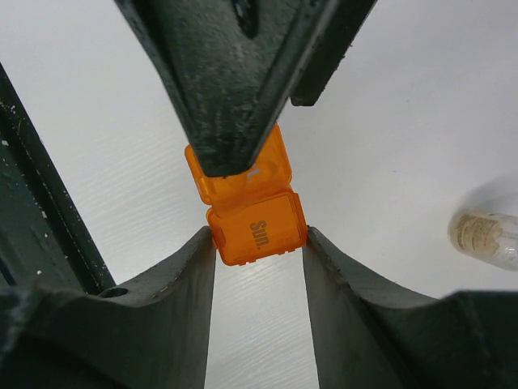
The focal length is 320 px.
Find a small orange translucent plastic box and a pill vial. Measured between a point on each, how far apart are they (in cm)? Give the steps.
Small orange translucent plastic box: pixel (256, 220), depth: about 13.3 cm
Pill vial: pixel (482, 235), depth: about 30.2 cm
Offset in the image plane: about 21.7 cm
Depth offset = 30.2 - 13.3 = 16.9 cm
Distance = sqrt(offset in the image plane^2 + depth offset^2) = sqrt(21.7^2 + 16.9^2) = 27.5 cm
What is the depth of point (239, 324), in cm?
33.6
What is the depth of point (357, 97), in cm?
32.7
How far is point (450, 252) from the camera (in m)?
0.349
